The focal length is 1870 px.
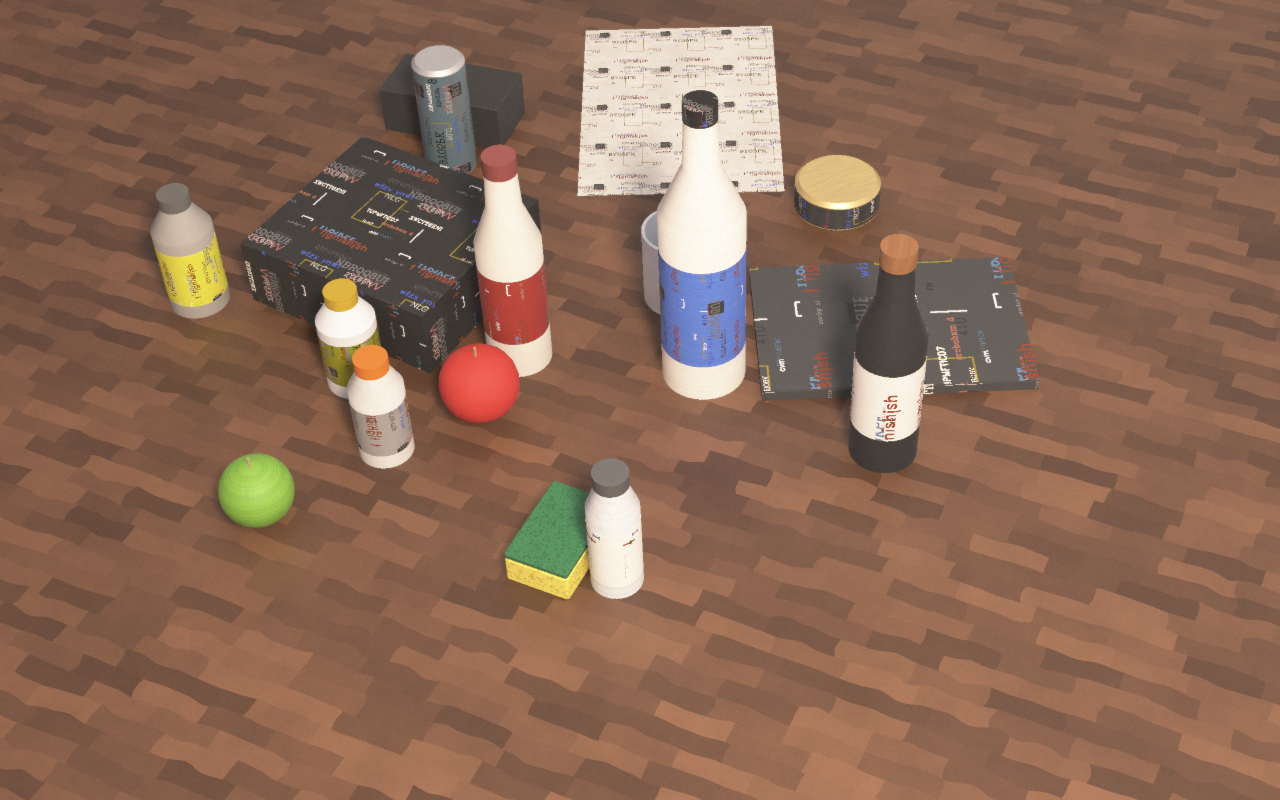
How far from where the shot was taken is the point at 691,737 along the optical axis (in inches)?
56.39

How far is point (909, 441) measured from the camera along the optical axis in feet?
5.25

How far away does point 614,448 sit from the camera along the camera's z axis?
1.65 m

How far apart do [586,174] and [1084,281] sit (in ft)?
1.69

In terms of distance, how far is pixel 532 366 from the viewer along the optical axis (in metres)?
1.72

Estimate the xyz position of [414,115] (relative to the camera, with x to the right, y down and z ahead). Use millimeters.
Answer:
(-237, -299, 1968)

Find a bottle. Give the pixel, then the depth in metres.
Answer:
[702,263], 1.577 metres

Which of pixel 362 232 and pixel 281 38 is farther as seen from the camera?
pixel 281 38

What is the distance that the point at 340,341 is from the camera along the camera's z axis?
165.7 cm

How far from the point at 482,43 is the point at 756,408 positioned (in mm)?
652

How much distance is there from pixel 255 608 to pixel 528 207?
18.81 inches

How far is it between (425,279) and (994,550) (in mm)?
566

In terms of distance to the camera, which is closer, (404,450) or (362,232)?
(404,450)

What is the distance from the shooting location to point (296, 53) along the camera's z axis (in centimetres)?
210.3

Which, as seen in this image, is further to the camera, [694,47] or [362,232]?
[694,47]

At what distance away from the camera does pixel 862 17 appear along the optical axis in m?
2.12

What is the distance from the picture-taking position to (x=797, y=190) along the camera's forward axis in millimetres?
1850

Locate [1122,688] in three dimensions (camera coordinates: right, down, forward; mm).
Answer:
(374, 223, 1451)
